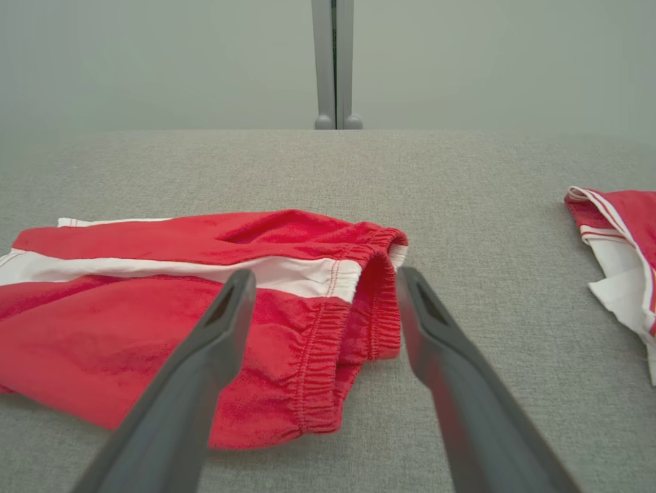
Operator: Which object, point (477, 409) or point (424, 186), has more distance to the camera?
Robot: point (424, 186)
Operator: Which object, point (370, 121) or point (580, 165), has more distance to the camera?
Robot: point (370, 121)
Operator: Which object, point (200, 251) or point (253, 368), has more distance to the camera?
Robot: point (200, 251)
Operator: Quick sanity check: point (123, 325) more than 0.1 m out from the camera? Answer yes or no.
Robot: yes
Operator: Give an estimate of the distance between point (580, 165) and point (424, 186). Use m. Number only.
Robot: 0.181
